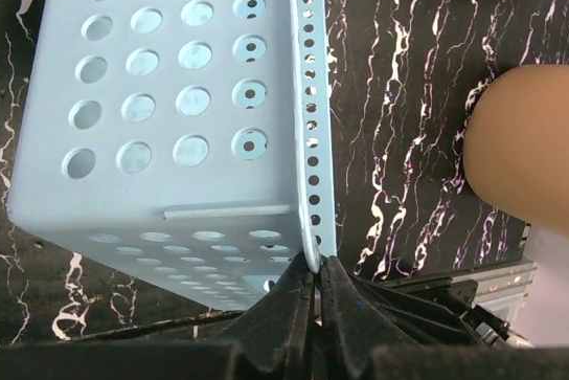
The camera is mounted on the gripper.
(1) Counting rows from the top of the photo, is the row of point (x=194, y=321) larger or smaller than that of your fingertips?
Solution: larger
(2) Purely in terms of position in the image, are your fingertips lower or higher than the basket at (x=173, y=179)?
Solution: lower
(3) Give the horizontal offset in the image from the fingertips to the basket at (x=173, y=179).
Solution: left by 4.0cm
